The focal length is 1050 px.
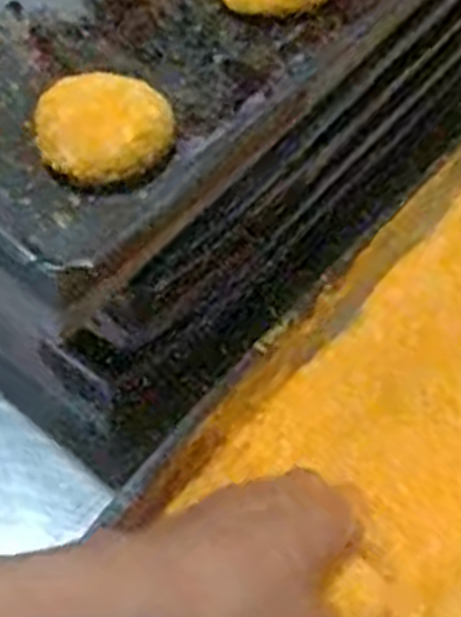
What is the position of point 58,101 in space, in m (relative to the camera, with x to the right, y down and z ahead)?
(-0.082, -0.098, 0.497)

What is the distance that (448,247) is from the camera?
0.64 m

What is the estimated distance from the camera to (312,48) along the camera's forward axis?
1.860 ft

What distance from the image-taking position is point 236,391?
56.2cm

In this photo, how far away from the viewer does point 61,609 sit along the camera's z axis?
385 mm

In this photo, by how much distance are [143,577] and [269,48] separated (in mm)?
295

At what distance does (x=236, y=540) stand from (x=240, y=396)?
157 millimetres

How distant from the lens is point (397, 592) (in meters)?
0.52

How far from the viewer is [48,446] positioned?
1.966ft

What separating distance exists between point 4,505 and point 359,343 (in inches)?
8.84

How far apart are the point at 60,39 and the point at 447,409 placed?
0.925 feet

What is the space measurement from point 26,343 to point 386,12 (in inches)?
10.41

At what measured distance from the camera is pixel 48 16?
564 millimetres

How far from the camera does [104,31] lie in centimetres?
56.3

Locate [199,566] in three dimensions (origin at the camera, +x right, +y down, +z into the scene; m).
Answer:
(-0.012, 0.103, 0.415)

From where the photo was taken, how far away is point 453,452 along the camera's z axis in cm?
54.7

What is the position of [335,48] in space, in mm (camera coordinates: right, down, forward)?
(54, -136, 567)

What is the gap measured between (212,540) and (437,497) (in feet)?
0.52
